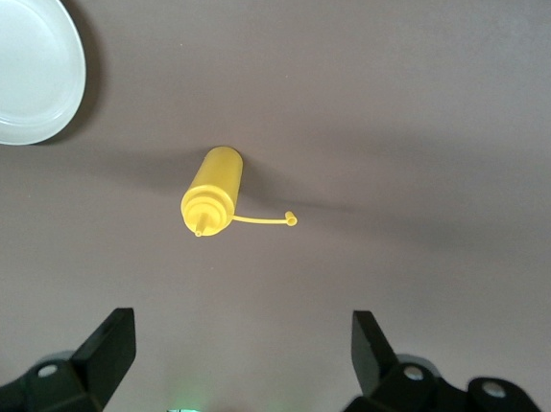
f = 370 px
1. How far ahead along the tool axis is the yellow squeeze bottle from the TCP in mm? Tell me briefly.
Estimated 159mm.
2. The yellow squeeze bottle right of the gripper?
No
